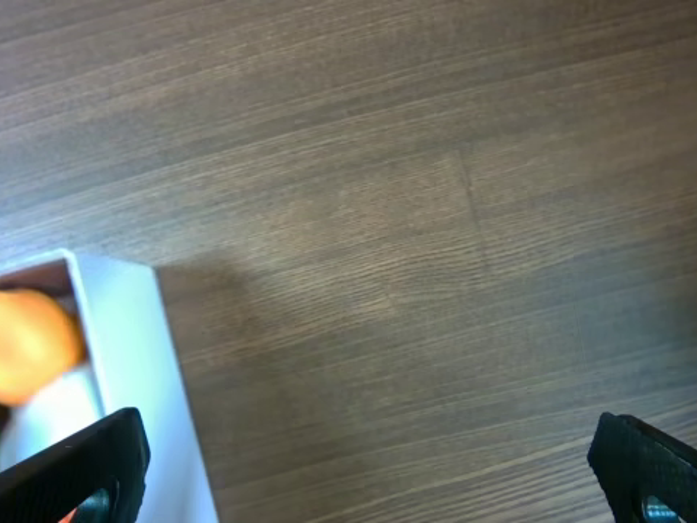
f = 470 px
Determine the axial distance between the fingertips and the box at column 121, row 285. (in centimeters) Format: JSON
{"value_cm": 18.1}
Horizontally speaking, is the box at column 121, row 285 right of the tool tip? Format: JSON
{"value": false}
